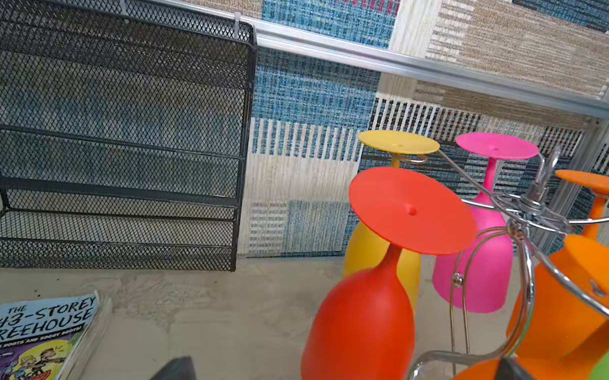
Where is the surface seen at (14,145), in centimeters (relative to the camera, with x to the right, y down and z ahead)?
(-38.1, -5.5, 49.6)

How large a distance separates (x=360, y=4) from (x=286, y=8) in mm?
112

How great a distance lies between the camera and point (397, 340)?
23.8 centimetres

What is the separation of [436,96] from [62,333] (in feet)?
2.110

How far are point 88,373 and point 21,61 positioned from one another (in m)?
0.358

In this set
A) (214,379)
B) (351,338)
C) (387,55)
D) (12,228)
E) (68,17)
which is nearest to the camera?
(351,338)

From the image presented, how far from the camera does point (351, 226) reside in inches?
27.30

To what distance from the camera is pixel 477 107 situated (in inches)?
25.00

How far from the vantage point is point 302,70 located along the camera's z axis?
52.8 cm

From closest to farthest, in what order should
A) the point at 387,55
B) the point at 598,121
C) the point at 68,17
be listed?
the point at 68,17
the point at 387,55
the point at 598,121

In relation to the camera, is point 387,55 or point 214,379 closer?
point 214,379

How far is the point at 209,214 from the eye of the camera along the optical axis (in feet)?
1.887

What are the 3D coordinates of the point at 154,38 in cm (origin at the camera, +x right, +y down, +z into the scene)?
(-17.0, -16.5, 41.2)

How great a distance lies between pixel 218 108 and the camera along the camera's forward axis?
51.5cm

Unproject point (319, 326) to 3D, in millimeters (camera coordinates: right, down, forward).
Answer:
(13, 99, 262)

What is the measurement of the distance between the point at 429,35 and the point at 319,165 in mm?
282

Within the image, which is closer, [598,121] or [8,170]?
[8,170]

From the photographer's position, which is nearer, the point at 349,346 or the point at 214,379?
the point at 349,346

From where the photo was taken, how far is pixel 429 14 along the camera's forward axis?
0.525 m

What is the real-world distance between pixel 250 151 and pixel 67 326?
31.6 centimetres

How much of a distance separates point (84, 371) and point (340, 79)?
500 millimetres

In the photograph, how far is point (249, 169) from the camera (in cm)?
58.4

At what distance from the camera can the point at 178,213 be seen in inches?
22.40
